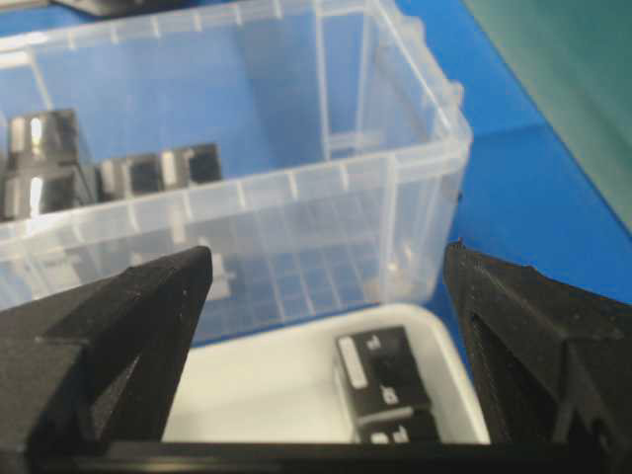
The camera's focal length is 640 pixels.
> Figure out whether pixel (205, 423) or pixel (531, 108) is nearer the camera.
pixel (205, 423)
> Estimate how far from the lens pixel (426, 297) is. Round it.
19 in
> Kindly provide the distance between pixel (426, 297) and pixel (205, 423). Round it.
7 in
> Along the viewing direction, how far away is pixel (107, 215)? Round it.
14 in
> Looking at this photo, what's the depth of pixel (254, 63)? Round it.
20 in
